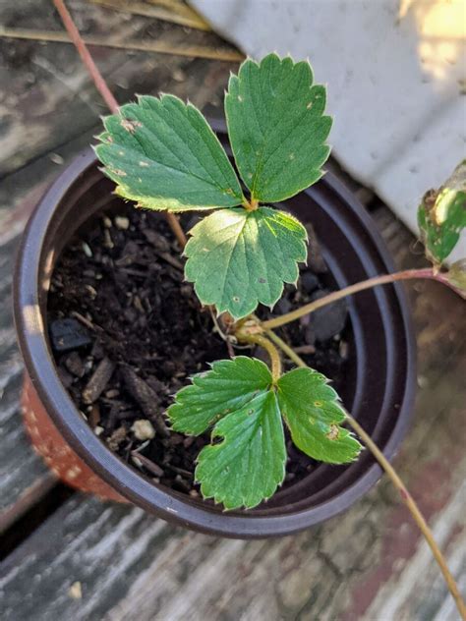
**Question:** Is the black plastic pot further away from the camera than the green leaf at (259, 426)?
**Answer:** yes

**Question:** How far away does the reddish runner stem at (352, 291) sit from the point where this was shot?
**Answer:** about 282 millimetres

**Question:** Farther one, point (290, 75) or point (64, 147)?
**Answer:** point (64, 147)

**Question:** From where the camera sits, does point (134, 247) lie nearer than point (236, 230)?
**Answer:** no

